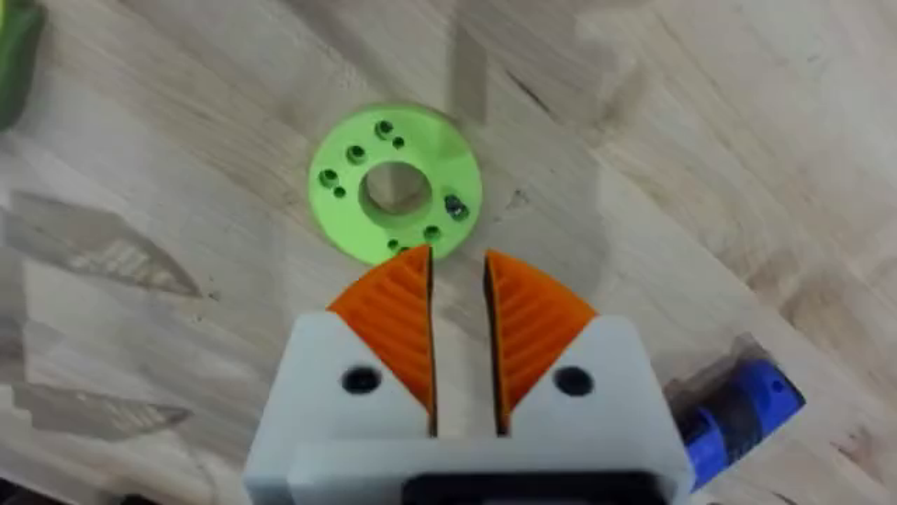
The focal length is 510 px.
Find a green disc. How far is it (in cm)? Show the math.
Location: (394, 133)
Edge pixels: (308, 190), (479, 175)
Apparent size = √((479 − 308)² + (190 − 175)²) = 172 px
Physical size ≈ 8.7 cm
Depth = focal length × physical size ÷ apparent size = 510 × 8.7 ÷ 172 = 25.8 cm
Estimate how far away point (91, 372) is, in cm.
33.3
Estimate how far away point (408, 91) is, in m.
0.258
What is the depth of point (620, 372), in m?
0.129
